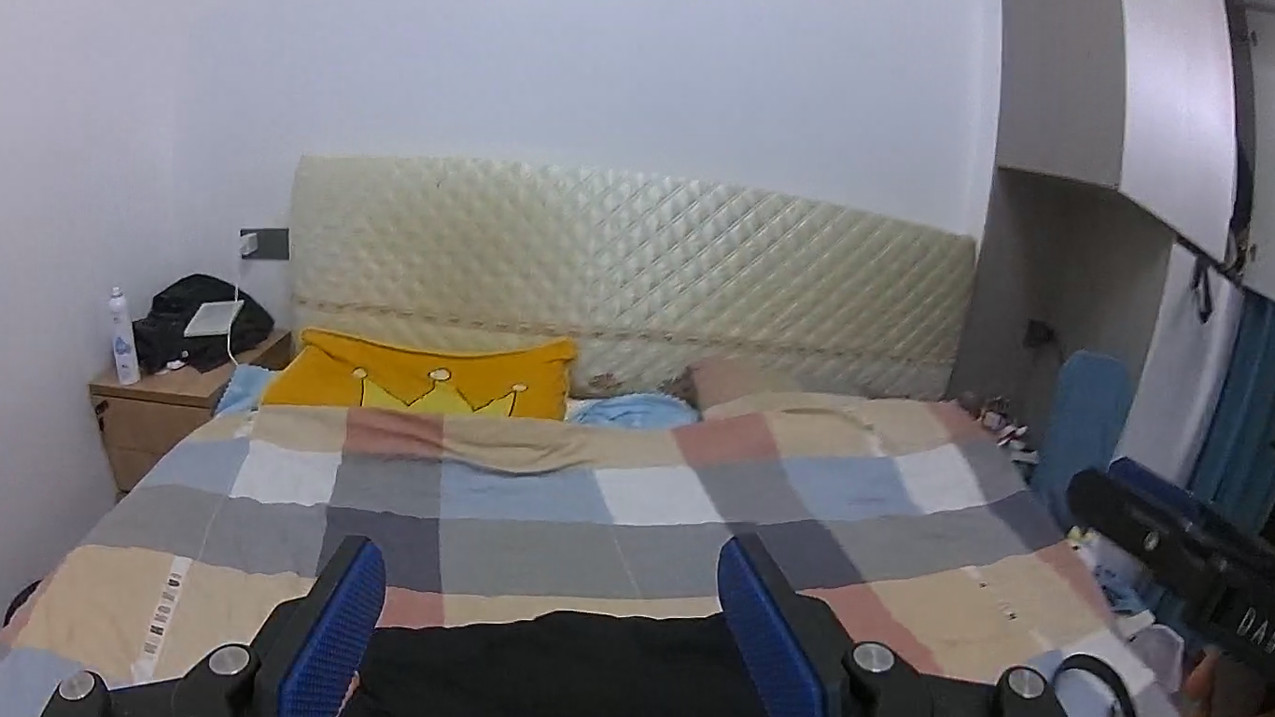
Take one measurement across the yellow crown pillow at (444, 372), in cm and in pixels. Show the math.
Actual size: about 60.5 cm
Endpoints: (287, 365), (569, 379)
Size in the image = sqrt((569 - 287)^2 + (379 - 365)^2) = 282 px
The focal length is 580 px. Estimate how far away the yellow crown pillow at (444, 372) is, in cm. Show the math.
Depth = focal length * actual size / size in the image = 580 * 60.5 / 282 = 124.4 cm
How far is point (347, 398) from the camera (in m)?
1.05
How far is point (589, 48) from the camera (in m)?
1.15
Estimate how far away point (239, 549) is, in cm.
69.8
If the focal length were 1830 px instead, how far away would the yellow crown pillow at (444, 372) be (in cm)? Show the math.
Depth = focal length * actual size / size in the image = 1830 * 60.5 / 282 = 392.6 cm
